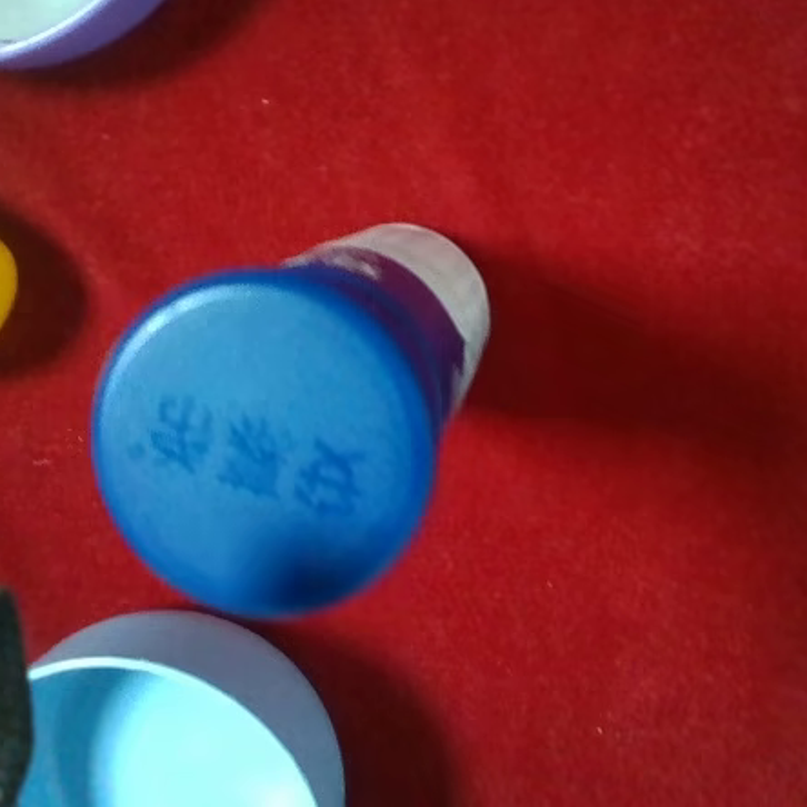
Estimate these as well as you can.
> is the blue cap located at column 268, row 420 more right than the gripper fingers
No
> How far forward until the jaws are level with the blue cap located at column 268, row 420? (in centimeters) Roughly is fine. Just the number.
4
